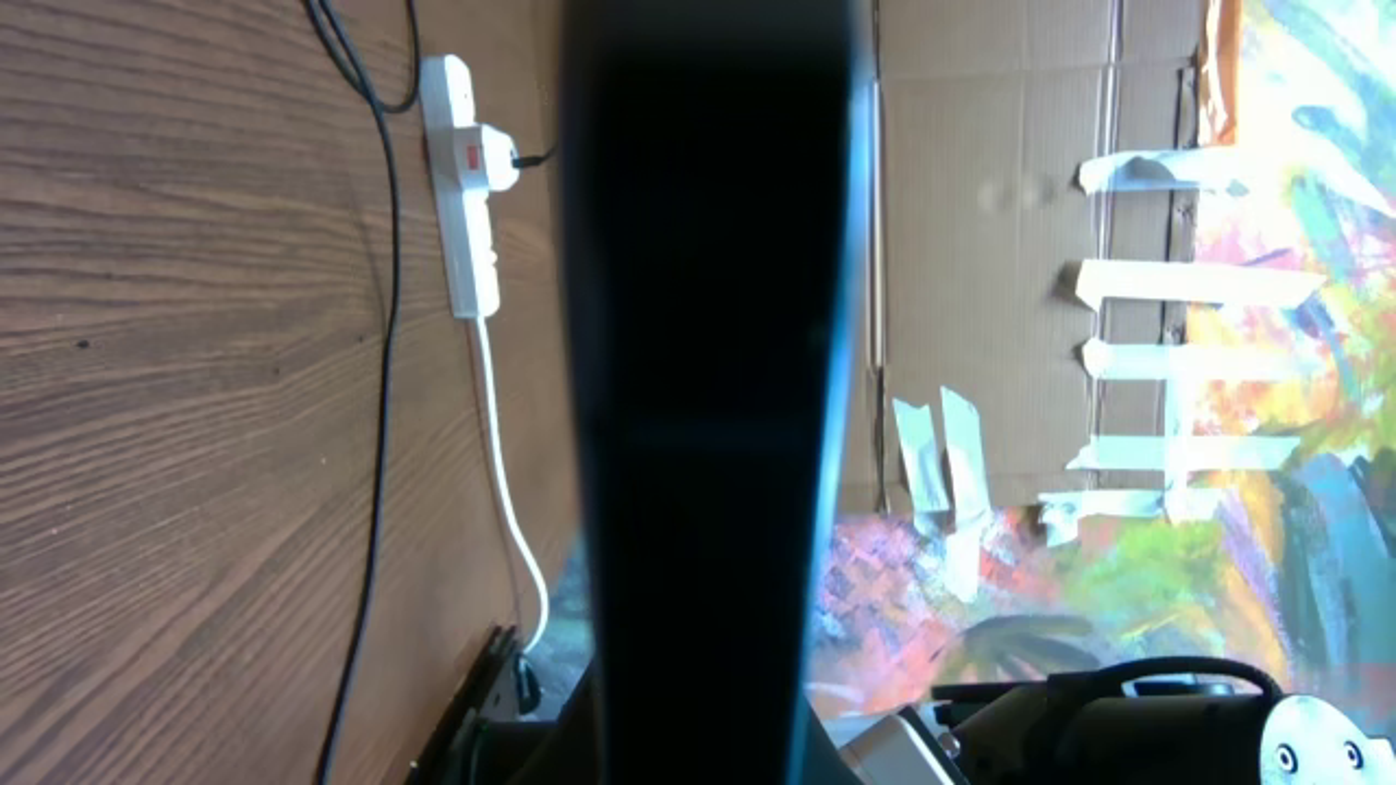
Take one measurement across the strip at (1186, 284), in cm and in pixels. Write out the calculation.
Actual size ≈ 34.4 cm
Edges: (1076, 284), (1320, 284)
Apparent size = 1320 − 1076 = 244 px
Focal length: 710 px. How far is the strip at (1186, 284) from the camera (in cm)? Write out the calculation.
Distance from the camera = focal length × actual size ÷ apparent size = 710 × 34.4 ÷ 244 = 100.1 cm
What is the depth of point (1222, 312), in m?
0.994
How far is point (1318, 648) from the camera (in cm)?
112.1
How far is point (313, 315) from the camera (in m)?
0.389
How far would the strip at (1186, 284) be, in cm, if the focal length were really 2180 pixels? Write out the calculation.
Distance from the camera = focal length × actual size ÷ apparent size = 2180 × 34.4 ÷ 244 = 307.3 cm
